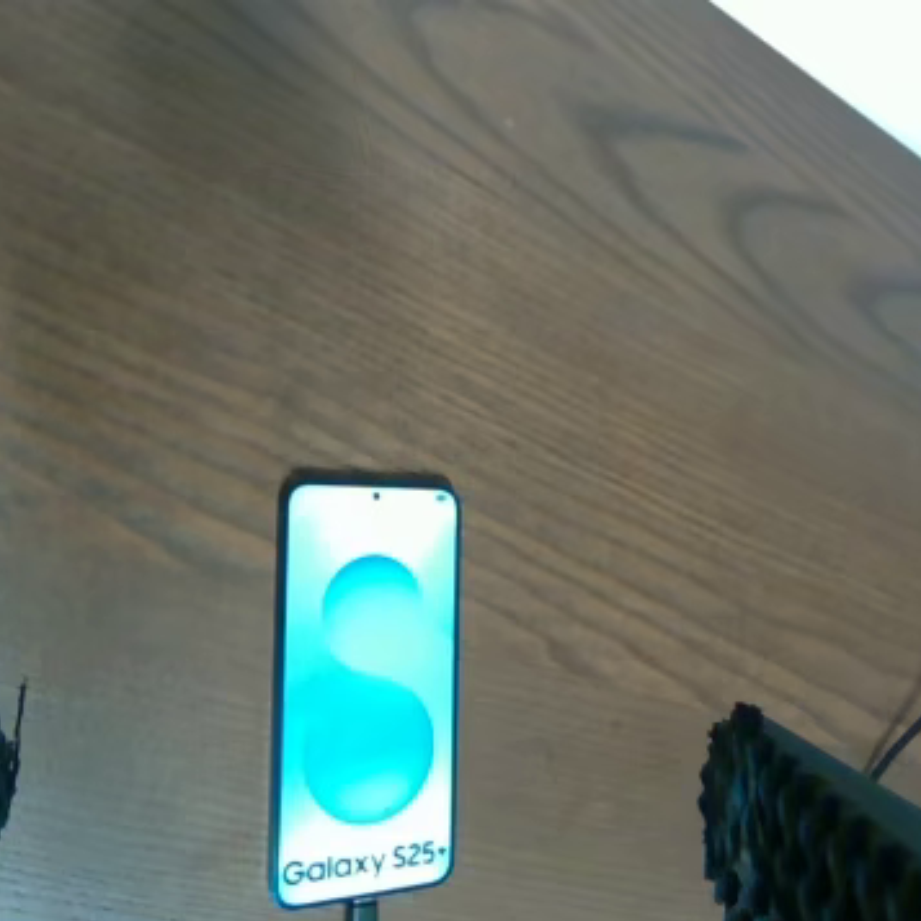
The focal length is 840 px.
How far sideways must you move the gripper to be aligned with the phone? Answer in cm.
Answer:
right 0.3
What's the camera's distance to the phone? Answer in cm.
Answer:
31.8
